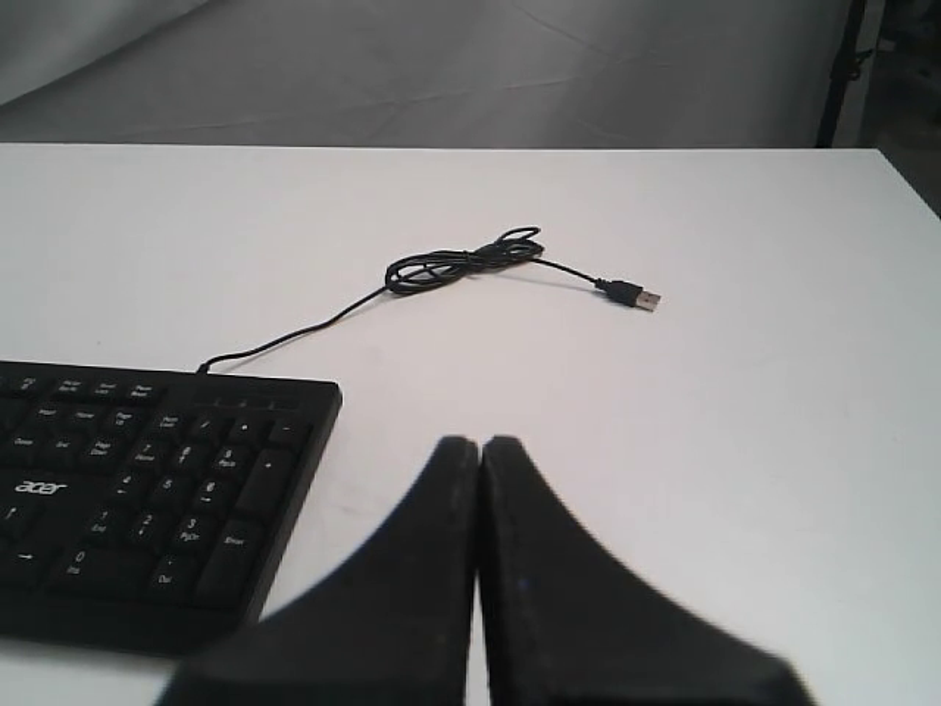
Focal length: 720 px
Along the tool's pointing axis, how far past the tip is the keyboard located at (155, 486)?
Along the gripper's pointing direction, the keyboard located at (155, 486) lies ahead of the fingertips by 17.7 cm.
lateral offset of the keyboard located at (155, 486) from the gripper fingers?
The side-to-side move that centers the gripper on the keyboard located at (155, 486) is 13.8 cm left.
